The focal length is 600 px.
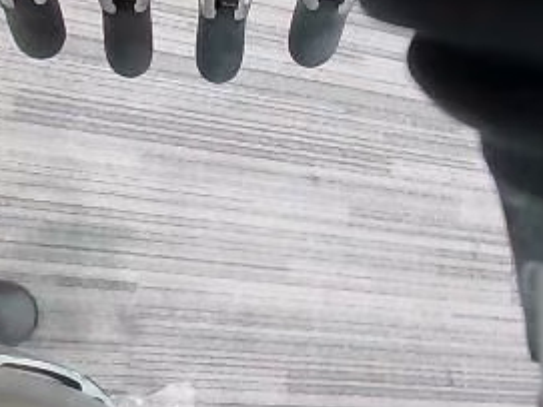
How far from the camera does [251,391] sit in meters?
0.634

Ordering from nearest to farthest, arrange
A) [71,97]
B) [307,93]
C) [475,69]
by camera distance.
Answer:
[475,69]
[71,97]
[307,93]

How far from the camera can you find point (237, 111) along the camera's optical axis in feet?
2.084

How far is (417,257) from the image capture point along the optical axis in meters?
0.719

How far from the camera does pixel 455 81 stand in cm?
7.7

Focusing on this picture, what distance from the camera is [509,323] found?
767 mm

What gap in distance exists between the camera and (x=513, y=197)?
0.081m

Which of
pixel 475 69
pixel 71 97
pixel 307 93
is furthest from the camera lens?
pixel 307 93

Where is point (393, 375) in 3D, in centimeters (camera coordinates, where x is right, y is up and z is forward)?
(13.5, -19.2, 70.3)

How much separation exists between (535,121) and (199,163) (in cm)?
55.6

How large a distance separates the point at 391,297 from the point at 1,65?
1.559ft

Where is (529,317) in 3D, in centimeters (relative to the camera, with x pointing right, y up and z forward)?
(3.6, -1.6, 9.2)

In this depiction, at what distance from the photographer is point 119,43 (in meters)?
0.169

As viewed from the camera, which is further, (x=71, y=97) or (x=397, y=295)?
(x=397, y=295)

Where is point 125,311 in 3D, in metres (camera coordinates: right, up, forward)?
(-0.141, -0.105, 0.581)

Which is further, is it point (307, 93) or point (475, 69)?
point (307, 93)

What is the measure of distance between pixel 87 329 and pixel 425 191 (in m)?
0.407

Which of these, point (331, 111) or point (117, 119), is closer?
point (117, 119)

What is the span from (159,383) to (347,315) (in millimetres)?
218

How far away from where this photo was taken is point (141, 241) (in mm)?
589

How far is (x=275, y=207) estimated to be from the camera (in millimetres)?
648

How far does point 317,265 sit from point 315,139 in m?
0.136

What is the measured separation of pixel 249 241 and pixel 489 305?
312 mm
